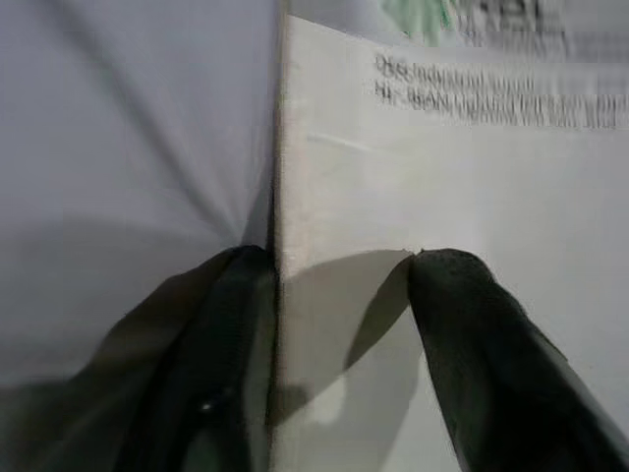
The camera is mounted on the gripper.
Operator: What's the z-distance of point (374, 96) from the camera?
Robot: The camera's distance to point (374, 96) comes out to 111 mm.
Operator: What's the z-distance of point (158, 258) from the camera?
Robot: The camera's distance to point (158, 258) comes out to 87 mm.
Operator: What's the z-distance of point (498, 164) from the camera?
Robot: The camera's distance to point (498, 164) comes out to 116 mm.
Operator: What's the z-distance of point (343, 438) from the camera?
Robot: The camera's distance to point (343, 438) comes out to 94 mm.
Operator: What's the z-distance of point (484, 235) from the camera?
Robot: The camera's distance to point (484, 235) comes out to 111 mm.
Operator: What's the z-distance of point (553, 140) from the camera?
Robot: The camera's distance to point (553, 140) comes out to 120 mm.
